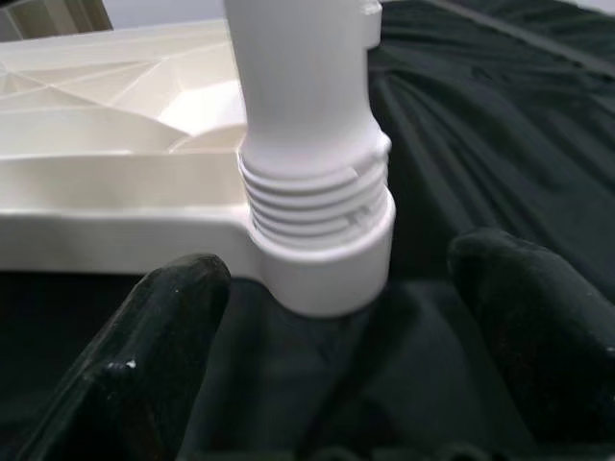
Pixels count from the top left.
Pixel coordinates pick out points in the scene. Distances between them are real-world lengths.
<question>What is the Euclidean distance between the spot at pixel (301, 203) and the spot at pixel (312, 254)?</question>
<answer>19 millimeters</answer>
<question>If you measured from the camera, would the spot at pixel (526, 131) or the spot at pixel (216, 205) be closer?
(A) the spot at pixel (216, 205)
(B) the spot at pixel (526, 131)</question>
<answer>A</answer>
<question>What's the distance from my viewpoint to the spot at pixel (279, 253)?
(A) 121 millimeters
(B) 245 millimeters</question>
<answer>A</answer>
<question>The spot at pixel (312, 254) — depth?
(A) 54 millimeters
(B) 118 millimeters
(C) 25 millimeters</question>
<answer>B</answer>
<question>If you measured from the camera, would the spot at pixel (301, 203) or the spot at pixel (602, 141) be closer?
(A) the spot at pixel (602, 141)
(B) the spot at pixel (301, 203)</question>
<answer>B</answer>
